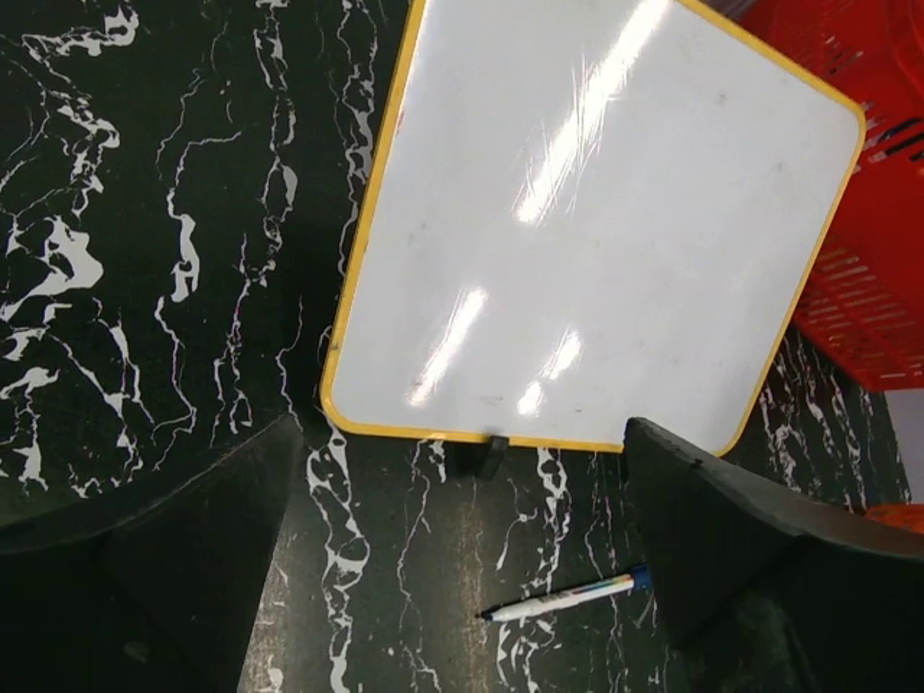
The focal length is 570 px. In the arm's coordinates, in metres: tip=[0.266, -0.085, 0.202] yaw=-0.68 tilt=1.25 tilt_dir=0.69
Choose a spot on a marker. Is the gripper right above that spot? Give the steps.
Marker: pixel (524, 609)
Spot straight below the gripper: (276, 484)
Gap right in the image ≈ 0.165 m
Gap up in the image ≈ -0.070 m
Image right, in the arm's axes = (cos(yaw), sin(yaw)) = (cos(-0.68), sin(-0.68)) = (0.778, -0.629)
Image up, in the arm's axes = (-sin(yaw), cos(yaw)) = (0.629, 0.778)
Move = gap right × image right + gap up × image up = 0.165 × (0.778, -0.629) + (-0.070) × (0.629, 0.778) = (0.084, -0.158) m
Goal = tip + move = (0.266, -0.085) + (0.084, -0.158) = (0.350, -0.243) m
Distance to move = √(0.084² + (-0.158)²) = 0.179 m
Lined up (within 0.02 m)? 0.179 ≥ 0.02, so no
